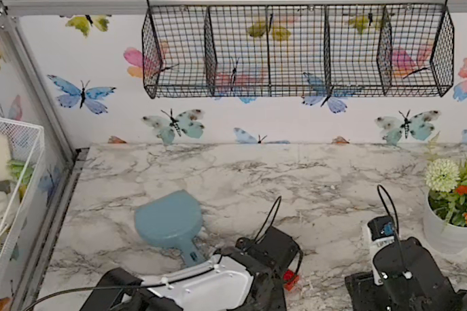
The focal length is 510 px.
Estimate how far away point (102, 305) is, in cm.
52.1
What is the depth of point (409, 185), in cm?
117.8
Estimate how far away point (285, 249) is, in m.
0.807
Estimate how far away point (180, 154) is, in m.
1.243
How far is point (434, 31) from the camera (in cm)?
98.0
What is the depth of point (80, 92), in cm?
113.9
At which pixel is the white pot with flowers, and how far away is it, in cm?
(459, 202), 96.2 cm
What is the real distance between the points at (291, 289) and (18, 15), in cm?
74.0
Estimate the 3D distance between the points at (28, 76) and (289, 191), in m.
0.600
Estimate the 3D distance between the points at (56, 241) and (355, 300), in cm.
68.6
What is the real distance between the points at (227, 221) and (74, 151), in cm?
44.5
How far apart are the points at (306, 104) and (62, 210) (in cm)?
60.3
